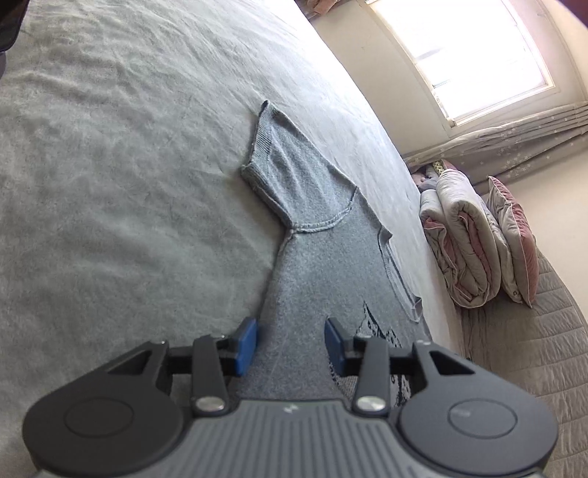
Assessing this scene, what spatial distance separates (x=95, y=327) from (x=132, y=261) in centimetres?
3.6

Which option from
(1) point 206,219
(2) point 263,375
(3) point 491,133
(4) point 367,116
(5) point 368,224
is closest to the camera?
(2) point 263,375

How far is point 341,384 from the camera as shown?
0.672 feet

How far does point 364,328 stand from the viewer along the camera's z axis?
10.55 inches

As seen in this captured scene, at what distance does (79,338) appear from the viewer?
0.08 meters

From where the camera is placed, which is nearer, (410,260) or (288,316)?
(288,316)

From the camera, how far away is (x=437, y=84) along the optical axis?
1.78 meters

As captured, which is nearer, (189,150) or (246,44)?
(189,150)

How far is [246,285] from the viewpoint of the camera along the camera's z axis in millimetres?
170

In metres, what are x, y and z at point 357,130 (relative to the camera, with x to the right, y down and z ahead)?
(0.174, -0.327, 0.633)

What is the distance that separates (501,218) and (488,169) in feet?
4.24

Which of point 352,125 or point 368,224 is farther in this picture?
point 352,125

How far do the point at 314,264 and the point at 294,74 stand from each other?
0.38m

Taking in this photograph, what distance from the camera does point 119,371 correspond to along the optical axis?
0.231 ft

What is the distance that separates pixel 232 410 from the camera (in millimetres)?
60

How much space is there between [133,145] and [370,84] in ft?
7.73

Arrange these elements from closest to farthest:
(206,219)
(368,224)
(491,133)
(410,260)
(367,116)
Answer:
1. (206,219)
2. (368,224)
3. (410,260)
4. (367,116)
5. (491,133)

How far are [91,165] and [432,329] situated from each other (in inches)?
25.87

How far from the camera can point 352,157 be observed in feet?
1.60

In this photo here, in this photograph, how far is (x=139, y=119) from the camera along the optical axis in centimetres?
13.6

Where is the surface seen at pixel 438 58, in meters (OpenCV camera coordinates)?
(1.271, -1.711, 1.621)

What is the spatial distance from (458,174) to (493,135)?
1.08m

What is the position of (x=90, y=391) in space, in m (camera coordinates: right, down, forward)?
(-0.054, 0.036, 0.053)
